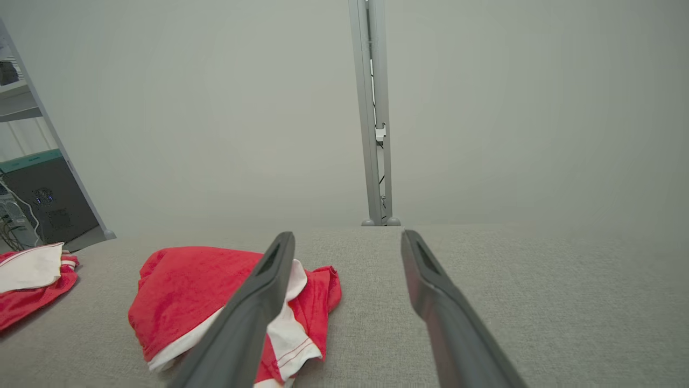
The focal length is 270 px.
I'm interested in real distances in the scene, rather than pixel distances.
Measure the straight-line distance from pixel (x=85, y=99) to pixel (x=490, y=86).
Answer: 1.085 metres
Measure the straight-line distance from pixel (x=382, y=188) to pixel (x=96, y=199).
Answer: 0.968 metres
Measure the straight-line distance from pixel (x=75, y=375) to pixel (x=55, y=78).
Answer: 0.916 metres
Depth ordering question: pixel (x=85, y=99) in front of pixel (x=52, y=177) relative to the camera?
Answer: yes
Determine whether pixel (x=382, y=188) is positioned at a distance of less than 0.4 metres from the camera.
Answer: no
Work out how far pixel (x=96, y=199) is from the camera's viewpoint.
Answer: 0.895 metres
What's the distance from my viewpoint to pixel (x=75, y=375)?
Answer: 0.243 metres
